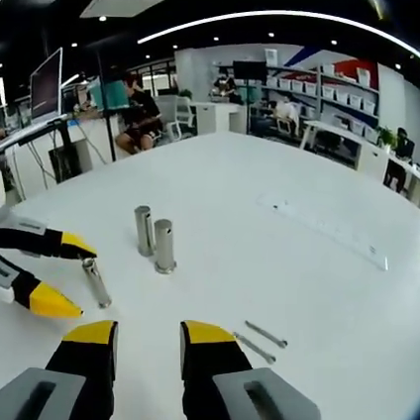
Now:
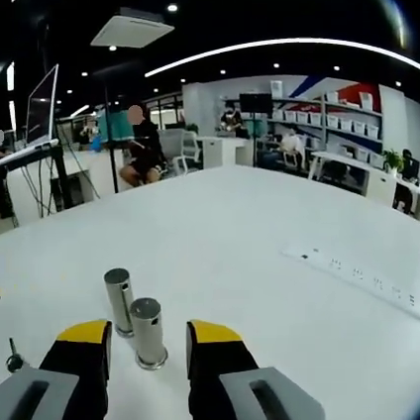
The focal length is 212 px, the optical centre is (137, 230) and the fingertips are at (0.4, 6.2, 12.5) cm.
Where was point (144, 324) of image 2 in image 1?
[161, 235]
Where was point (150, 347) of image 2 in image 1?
[164, 255]
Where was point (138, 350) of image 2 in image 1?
[156, 260]
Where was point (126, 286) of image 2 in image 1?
[148, 215]
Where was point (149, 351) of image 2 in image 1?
[164, 258]
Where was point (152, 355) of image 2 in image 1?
[165, 261]
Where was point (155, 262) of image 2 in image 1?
[160, 209]
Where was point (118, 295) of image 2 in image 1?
[142, 222]
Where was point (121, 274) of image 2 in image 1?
[144, 209]
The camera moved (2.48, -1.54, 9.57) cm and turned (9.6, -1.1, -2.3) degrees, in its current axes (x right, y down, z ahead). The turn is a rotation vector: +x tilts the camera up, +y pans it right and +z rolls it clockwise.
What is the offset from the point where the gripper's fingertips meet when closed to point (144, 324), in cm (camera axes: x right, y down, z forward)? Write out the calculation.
In image 1: (161, 235)
Lens distortion: too large to triangulate
Estimated depth: about 12.0 cm
Right of the camera: about 0.4 cm
Down from the camera: about 5.8 cm
Offset = (right, down, depth) - fingertips = (0.4, 5.8, 12.0) - (0.4, 6.2, 12.5) = (0.0, -0.4, -0.5) cm
Between the fingers? yes
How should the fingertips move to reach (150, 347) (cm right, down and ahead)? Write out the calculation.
In image 1: (164, 255)
Lens distortion: too large to triangulate
Estimated depth: about 13.1 cm
Right of the camera: about 0.9 cm
Down from the camera: about 8.1 cm
Offset = (right, down, depth) - fingertips = (0.9, 8.1, 13.1) - (0.4, 6.2, 12.5) = (0.5, 1.9, 0.6) cm
Between the fingers? no
